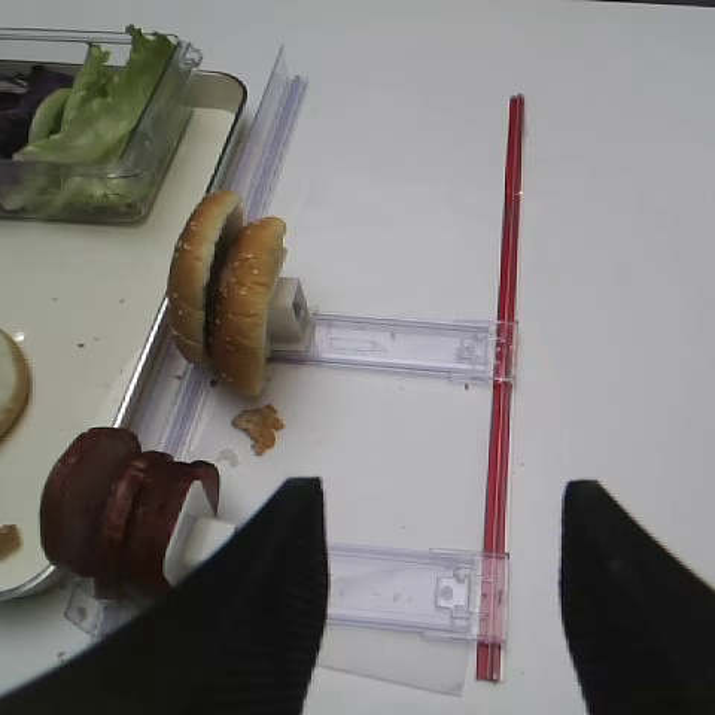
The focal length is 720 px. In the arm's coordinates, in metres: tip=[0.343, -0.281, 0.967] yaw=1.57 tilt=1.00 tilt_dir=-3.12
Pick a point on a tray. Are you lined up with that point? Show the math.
Tray: pixel (75, 289)
Where the gripper would land if lowered straight down: (463, 707)
Gap right in the picture ≈ -0.220 m
Gap up in the picture ≈ 0.218 m
Picture right, in the arm's axes = (cos(yaw), sin(yaw)) = (cos(1.57), sin(1.57)) = (0.001, 1.000)
Picture up, in the arm's axes = (-sin(yaw), cos(yaw)) = (-1.000, 0.001)
Move = gap right × picture right + gap up × picture up = -0.220 × (0.001, 1.000) + 0.218 × (-1.000, 0.001) = (-0.218, -0.220) m
Goal = tip + move = (0.343, -0.281) + (-0.218, -0.220) = (0.125, -0.501) m
Length of the move = √((-0.218)² + (-0.220)²) = 0.310 m
Lined up (within 0.02 m)? 0.310 ≥ 0.02, so no
